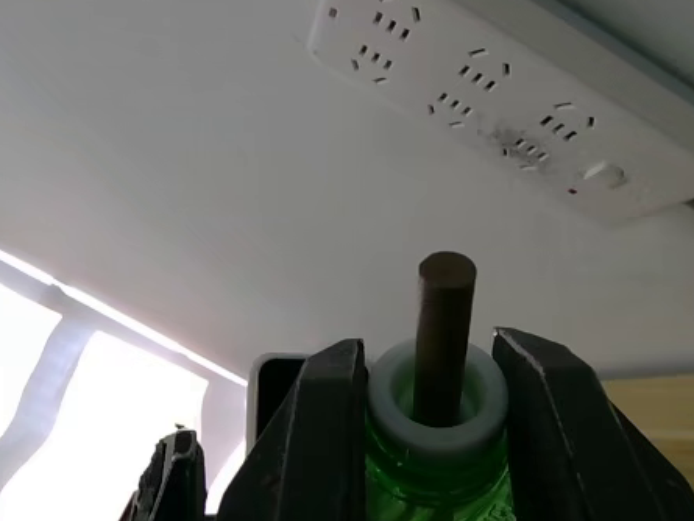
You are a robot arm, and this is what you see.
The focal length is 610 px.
So how far away from us is pixel (574, 139) in this picture in mm? Return JSON.
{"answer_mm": 280}
I want to know how far pixel (460, 373) is from the camera. In mm, please. Return JSON.
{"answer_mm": 85}
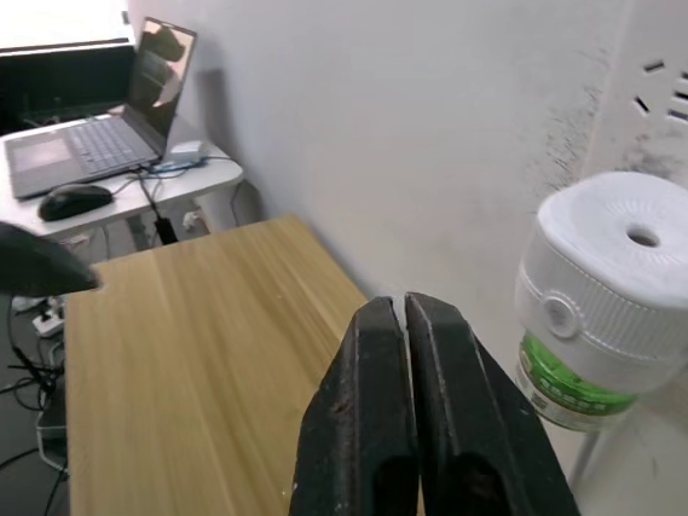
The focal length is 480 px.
So how far away from us is pixel (85, 422) in this picture in mm? Return JSON.
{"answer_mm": 406}
I want to know how far pixel (325, 276) is from the camera. In mm, please. Return JSON.
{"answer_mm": 561}
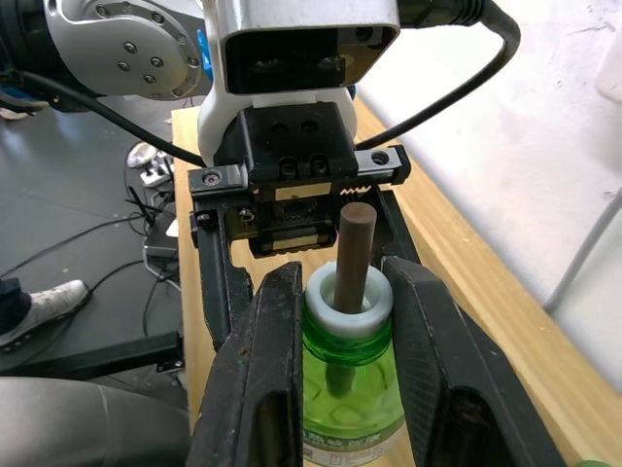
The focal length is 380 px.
So how far away from us is pixel (316, 431) in this picture in mm? Return JSON.
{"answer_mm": 99}
I want to know how far pixel (613, 61) is from the camera. In mm, please. Return JSON.
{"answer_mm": 249}
